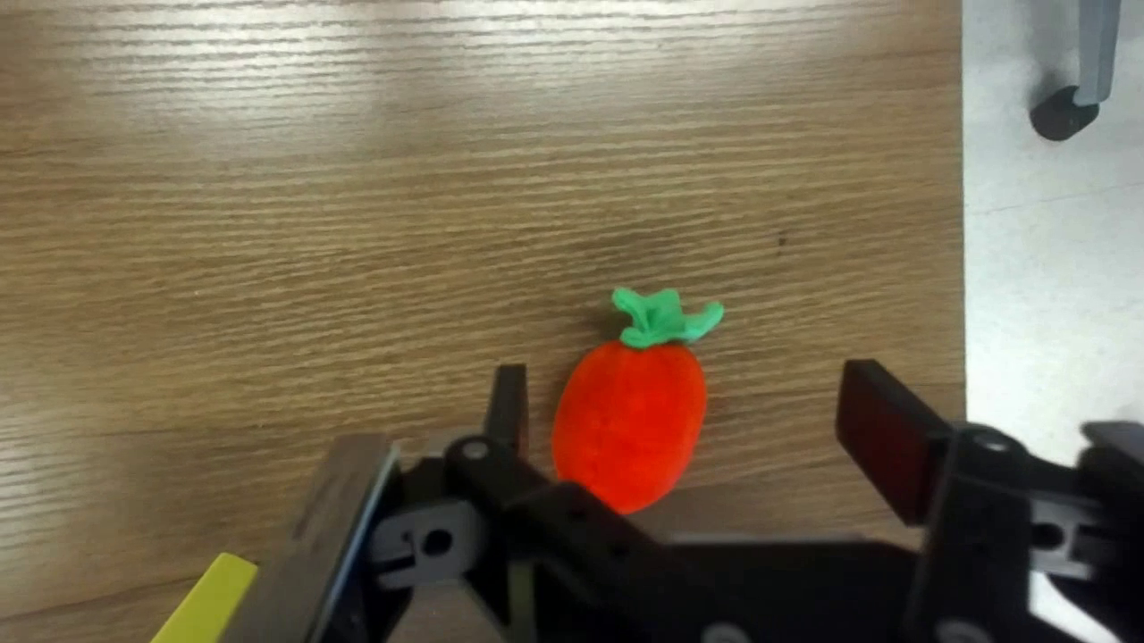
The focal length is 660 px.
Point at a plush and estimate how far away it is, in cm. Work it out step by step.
Position in the image: (633, 400)
Opposite edges: (569, 378), (703, 418)
Size in pixels = √((703 − 569)² + (418 − 378)²) = 140 px
Real size ≈ 4.6 cm
Depth = focal length × real size / size in pixels = 660 × 4.6 / 140 = 21.7 cm
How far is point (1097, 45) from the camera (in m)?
0.91
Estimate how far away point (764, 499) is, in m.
0.26
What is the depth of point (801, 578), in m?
0.09
